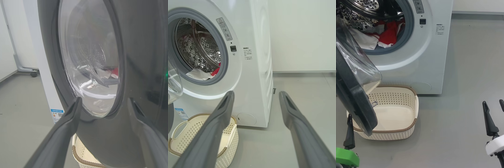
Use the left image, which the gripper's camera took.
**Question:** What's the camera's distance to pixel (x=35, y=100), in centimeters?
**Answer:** Approximately 97.0 cm.

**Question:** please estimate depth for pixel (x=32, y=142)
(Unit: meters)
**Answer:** Approximately 0.635 m.

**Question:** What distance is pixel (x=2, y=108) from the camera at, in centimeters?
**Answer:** Approximately 91.1 cm.

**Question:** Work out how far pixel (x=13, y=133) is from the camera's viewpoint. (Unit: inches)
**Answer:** Approximately 27.5 in.

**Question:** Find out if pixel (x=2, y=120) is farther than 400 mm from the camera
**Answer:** Yes.

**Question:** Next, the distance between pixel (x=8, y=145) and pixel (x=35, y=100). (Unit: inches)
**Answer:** Approximately 15.2 in.

